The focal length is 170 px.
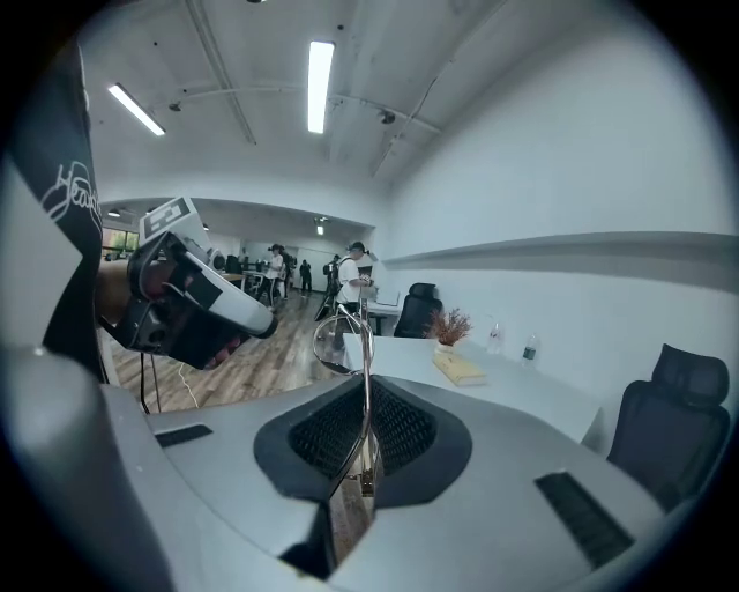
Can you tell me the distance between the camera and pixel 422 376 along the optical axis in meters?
0.642

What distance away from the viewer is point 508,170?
0.857 metres

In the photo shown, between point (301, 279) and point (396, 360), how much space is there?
459.1 cm

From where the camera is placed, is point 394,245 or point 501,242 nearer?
point 501,242

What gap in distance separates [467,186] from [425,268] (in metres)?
1.025

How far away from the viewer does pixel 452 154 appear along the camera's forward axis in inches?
57.23

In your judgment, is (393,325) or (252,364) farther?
(393,325)

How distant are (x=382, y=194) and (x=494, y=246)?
270.2 cm

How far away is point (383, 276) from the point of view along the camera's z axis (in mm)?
3309

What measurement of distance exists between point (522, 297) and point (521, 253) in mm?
291

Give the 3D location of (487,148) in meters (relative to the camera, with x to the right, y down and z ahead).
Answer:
(0.954, -1.166, 1.011)

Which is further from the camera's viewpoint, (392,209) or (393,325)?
(392,209)

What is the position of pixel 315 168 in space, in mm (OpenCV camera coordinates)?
(-1010, -2304, 2763)

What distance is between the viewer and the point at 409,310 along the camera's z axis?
1926 millimetres

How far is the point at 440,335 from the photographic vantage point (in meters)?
0.821

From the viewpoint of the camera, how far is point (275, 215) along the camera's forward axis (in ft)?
13.755

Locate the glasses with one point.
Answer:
(336, 342)

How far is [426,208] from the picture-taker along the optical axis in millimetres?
1894
